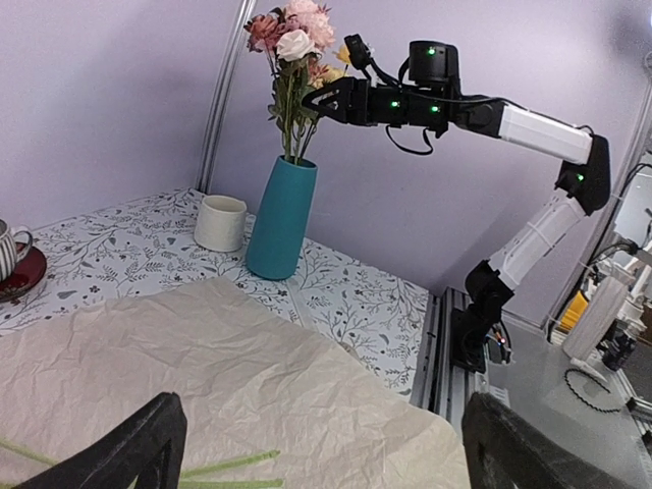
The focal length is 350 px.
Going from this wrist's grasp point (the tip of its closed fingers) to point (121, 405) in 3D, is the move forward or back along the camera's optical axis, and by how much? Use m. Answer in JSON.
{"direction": "forward", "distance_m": 0.200}

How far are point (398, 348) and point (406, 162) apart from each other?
0.43 m

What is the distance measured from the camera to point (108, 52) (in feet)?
1.64

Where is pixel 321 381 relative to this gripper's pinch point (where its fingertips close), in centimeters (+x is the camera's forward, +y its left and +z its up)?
(30.7, 0.2, -12.1)

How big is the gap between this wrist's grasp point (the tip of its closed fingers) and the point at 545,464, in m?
0.06

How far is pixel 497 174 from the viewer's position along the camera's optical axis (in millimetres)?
708

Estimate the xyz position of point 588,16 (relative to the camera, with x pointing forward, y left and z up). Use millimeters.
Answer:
(516, -607, 511)

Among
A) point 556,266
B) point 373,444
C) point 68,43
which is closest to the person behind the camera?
point 373,444

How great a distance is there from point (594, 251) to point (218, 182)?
1.02 m

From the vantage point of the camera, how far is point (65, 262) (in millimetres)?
462

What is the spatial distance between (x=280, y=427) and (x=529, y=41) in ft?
2.81

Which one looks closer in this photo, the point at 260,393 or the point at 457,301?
the point at 260,393

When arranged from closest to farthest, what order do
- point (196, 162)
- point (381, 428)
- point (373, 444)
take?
point (373, 444)
point (381, 428)
point (196, 162)

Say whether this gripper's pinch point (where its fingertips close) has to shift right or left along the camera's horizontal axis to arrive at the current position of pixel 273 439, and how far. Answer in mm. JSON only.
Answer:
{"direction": "left", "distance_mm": 52}

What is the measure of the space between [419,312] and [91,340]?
580 mm

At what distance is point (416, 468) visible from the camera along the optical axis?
1.040 feet

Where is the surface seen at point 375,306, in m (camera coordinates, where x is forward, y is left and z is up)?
(0.649, -0.100, -0.126)

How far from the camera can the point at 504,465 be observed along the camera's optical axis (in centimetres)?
6.8

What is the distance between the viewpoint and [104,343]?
14.02 inches

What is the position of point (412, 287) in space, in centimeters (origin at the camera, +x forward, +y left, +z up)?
(76.3, -20.1, -10.8)

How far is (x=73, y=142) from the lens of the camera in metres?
0.52

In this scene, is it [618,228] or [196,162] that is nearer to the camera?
[618,228]

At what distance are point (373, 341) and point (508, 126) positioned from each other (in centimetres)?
39.1

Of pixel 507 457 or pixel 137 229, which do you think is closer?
pixel 507 457

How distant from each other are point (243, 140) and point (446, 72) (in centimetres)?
61.8

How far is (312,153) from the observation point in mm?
844

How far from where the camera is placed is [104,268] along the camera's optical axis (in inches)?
19.22
